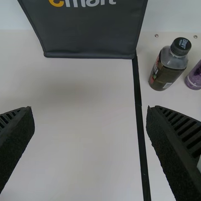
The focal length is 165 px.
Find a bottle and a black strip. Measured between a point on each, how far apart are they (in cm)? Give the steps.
Bottle: at (168, 64), depth ≈ 38.6 cm
Black strip: at (139, 112), depth ≈ 46.4 cm
Difference across the image ≈ 13.0 cm
Depth difference = 46.4 - 38.6 = 7.8 cm
Total distance = sqrt(difference across the image^2 + depth difference^2) = sqrt(13.0^2 + 7.8^2) = 15.2 cm
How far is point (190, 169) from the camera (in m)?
0.063
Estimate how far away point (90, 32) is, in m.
0.444
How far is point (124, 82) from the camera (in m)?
0.503
